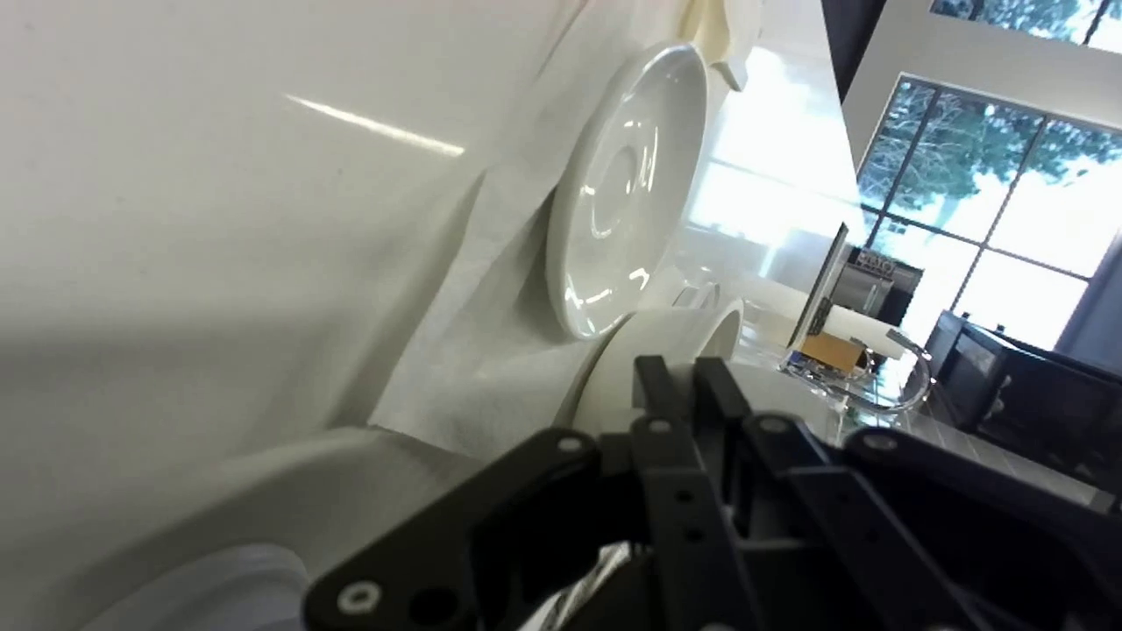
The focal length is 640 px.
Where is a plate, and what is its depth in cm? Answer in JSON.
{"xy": [633, 163], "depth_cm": 26.1}
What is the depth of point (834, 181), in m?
1.005
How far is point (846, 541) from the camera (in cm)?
8.8
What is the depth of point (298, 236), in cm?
13.7
